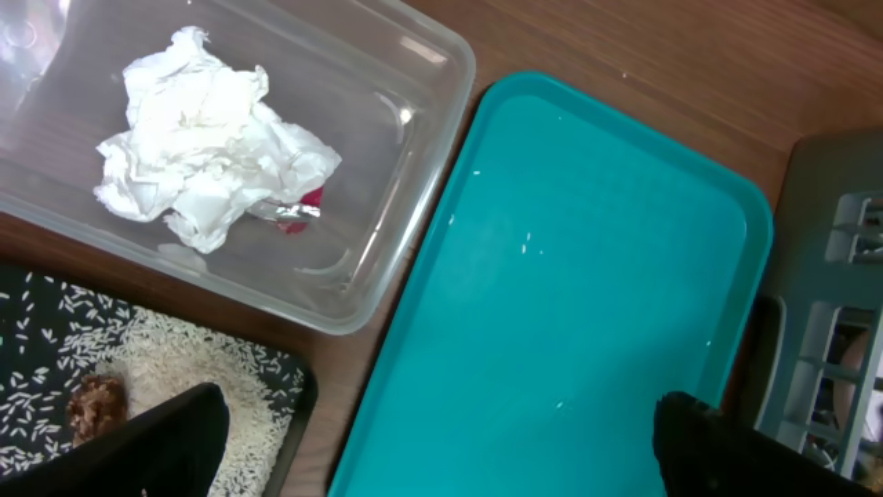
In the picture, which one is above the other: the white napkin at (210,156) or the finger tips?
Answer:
The white napkin at (210,156) appears above the finger tips in the picture.
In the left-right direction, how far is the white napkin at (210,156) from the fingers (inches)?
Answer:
Close to 5.6 in to the left.
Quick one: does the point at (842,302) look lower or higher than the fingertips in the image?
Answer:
In the image, the point at (842,302) appears higher than the fingertips.
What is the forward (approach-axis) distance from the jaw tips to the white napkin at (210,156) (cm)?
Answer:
The white napkin at (210,156): 19.8 cm.
